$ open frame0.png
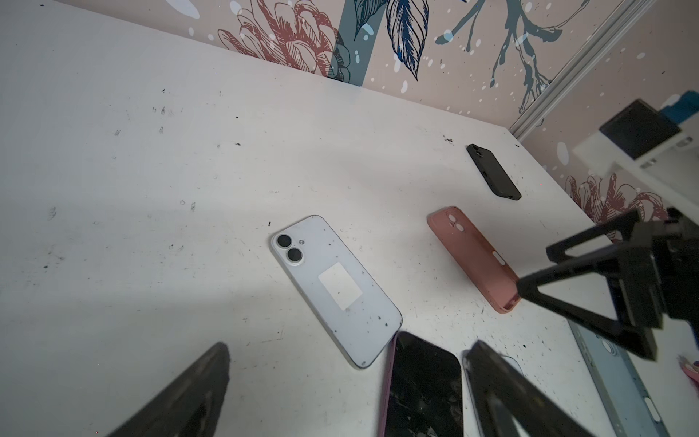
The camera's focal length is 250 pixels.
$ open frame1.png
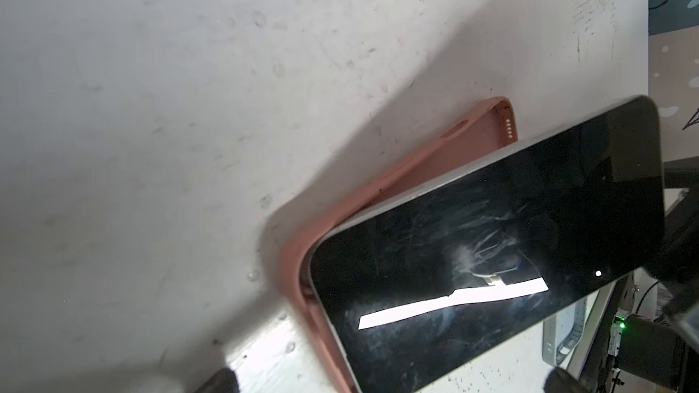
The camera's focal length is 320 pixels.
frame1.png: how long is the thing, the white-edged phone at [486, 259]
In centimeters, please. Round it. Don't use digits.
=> Fifteen centimetres.
